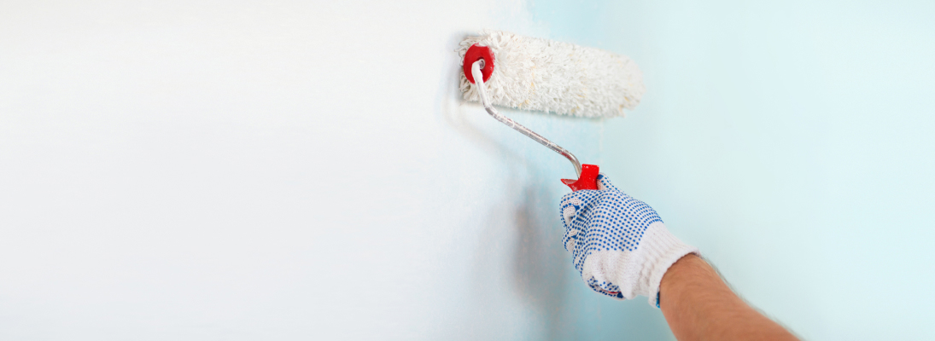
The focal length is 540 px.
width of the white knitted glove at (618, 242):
99 millimeters.
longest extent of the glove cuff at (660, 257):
78 millimeters.
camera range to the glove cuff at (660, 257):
516 millimeters.
